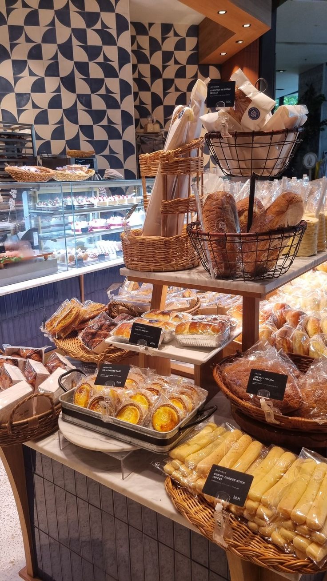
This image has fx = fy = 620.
How far is the crusty bread loaf at 222,224 from me, looking through this camera in feet? No need to be exact. Format: JSON
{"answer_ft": 6}
How far is the packaged pastry at 265,364 from me, looking through this camera in feet? No need to be exact. Format: JSON
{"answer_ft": 6}
How far is the large woven basket at 158,252 from me, looking through this camera in feet? No need to be exact. Format: JSON
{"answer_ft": 7}
How far is the metal baking tray at 131,429 from me, looking through this camera in feet? No need to be exact. Format: JSON
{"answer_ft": 6}
How far is the white marble plate from me, looking through this camera in feet? No need to be exact. Format: JSON
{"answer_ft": 6}
How far is the black wire basket at 247,252 from me, looking through this camera in feet? No need to be exact. Format: JSON
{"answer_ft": 6}
how far away is the point at 166,226 from the camera in this shot
Measure in feet. No need to be exact. Format: JSON
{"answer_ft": 7}
Any idea how far the black wire basket at 247,252 is from the metal baking tray at 131,429 in feet? No need to be exact. Format: JSON
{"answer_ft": 2}
